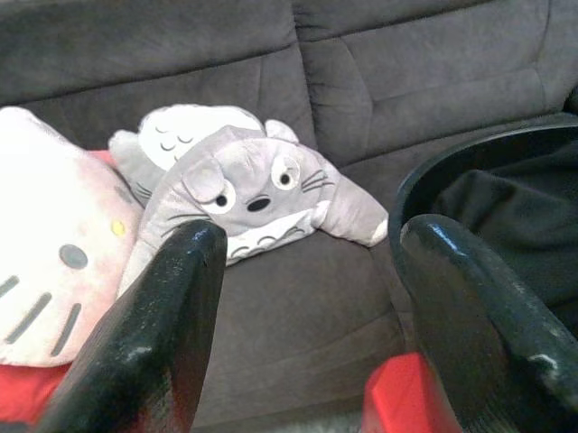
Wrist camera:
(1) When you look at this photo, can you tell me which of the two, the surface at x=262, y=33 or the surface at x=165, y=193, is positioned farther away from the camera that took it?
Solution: The surface at x=262, y=33, by depth.
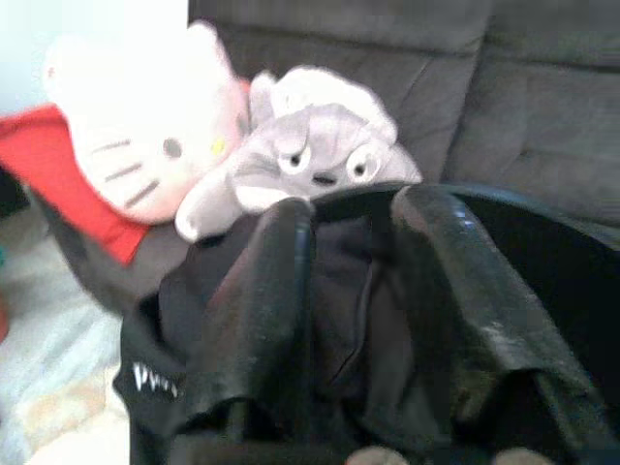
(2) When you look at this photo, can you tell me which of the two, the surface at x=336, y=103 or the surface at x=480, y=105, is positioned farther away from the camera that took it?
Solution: The surface at x=480, y=105, by depth.
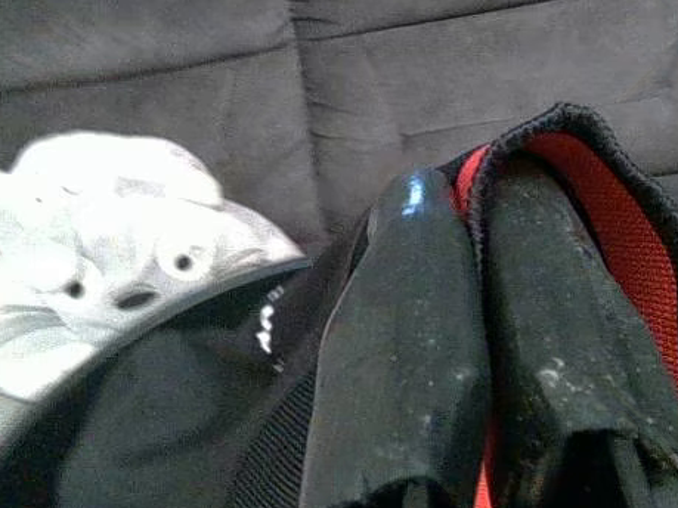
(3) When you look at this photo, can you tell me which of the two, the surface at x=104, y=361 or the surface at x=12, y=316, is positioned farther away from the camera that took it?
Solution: The surface at x=12, y=316, by depth.
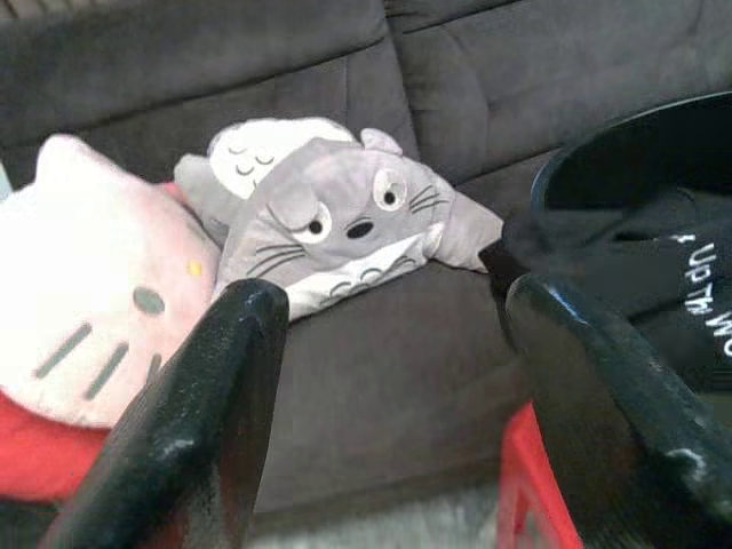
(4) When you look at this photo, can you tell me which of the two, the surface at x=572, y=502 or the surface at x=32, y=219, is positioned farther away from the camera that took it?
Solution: The surface at x=32, y=219, by depth.
